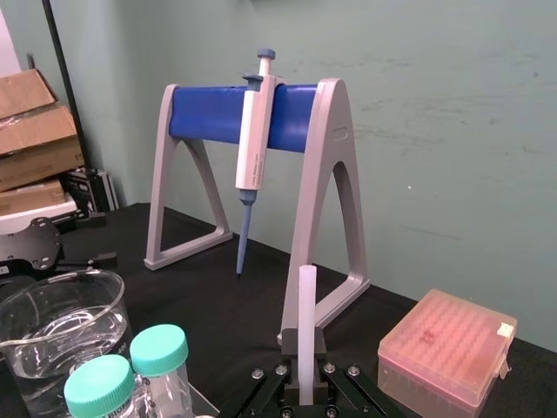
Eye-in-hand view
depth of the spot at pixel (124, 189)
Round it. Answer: Maybe 158 cm.
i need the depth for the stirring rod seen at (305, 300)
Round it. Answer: Approximately 15 cm.
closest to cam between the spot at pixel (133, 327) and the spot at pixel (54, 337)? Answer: Going with the spot at pixel (54, 337).
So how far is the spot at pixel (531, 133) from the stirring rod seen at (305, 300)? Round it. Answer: Roughly 56 cm.
